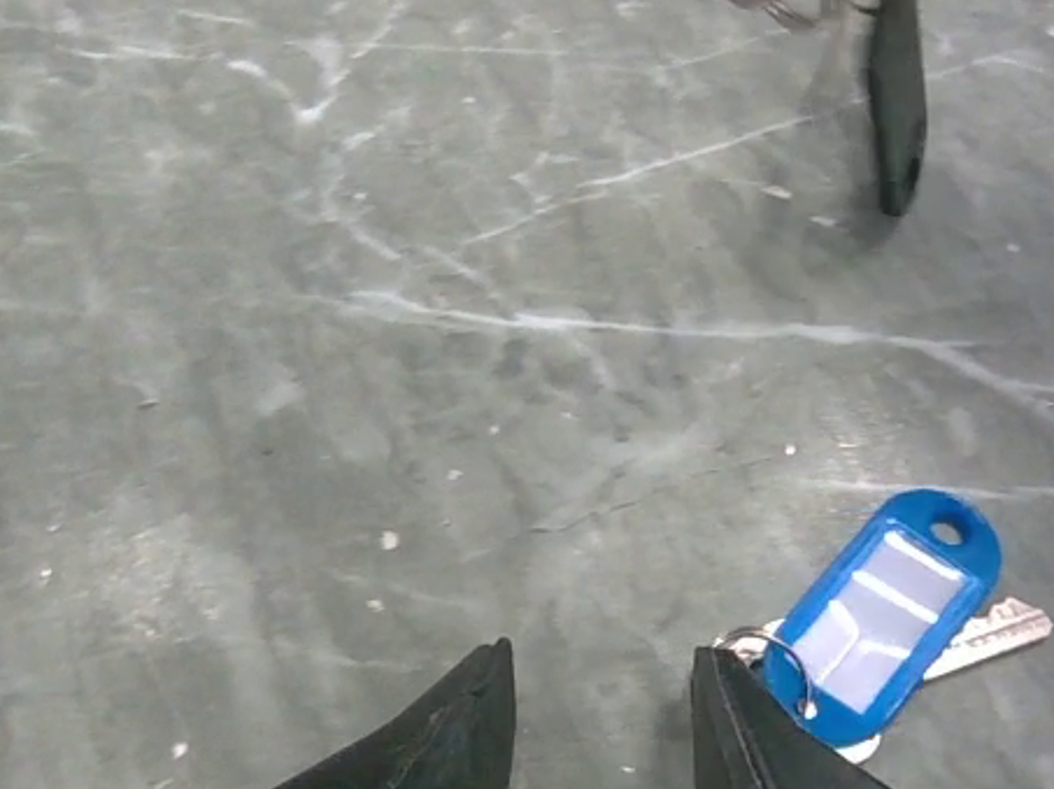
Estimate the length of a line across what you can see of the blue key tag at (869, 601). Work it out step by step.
Physical span ≈ 2.2 cm
Edges: (828, 567), (938, 657)
Apparent span = √((938 − 828)² + (657 − 567)²) = 142 px
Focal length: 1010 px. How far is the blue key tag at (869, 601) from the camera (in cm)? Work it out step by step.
Distance = focal length × physical span / apparent span = 1010 × 2.2 / 142 = 15.6 cm
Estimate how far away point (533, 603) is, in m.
0.161
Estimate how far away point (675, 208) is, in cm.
19.2
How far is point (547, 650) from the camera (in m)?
0.158
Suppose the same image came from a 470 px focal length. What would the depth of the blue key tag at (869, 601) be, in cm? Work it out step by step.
Distance = focal length × physical span / apparent span = 470 × 2.2 / 142 = 7.3 cm
